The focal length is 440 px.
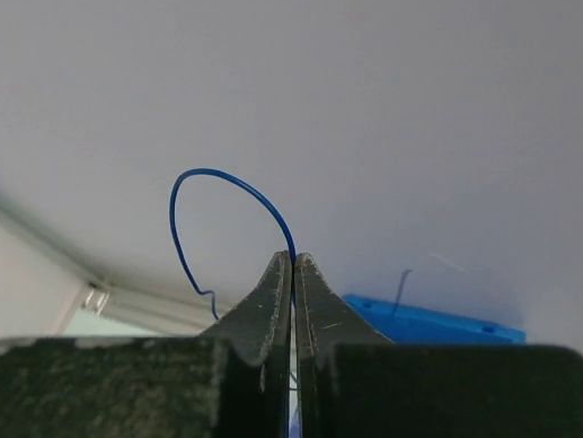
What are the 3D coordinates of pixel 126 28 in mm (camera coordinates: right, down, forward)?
(-104, -120, 276)

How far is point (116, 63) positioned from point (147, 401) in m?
0.323

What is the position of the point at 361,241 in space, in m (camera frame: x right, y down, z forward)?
(0.065, 0.020, 0.409)

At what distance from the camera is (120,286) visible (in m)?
0.838

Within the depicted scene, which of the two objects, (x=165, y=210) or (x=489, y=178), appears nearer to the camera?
(x=489, y=178)

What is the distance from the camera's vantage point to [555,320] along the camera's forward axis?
0.414 metres

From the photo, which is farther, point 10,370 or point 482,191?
point 482,191

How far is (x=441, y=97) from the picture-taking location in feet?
0.792

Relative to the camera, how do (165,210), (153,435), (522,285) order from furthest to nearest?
(165,210)
(522,285)
(153,435)

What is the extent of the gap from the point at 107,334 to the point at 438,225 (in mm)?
623

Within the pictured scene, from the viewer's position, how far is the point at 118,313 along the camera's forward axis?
2.598ft

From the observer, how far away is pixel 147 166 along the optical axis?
0.427m

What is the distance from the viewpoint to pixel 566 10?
0.599 feet

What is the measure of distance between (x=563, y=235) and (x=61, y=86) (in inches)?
15.77

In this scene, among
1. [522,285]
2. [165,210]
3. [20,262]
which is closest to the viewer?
[522,285]

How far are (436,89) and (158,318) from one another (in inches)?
25.58

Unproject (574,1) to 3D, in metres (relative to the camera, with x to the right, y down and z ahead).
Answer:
(0.118, -0.090, 0.178)

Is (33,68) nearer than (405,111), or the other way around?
(405,111)

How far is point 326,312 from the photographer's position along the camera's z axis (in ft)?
0.308

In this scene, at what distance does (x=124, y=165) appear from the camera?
44.2 centimetres

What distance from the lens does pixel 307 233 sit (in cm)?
43.2

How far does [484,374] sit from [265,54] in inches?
9.86

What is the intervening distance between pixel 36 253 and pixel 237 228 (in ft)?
1.565
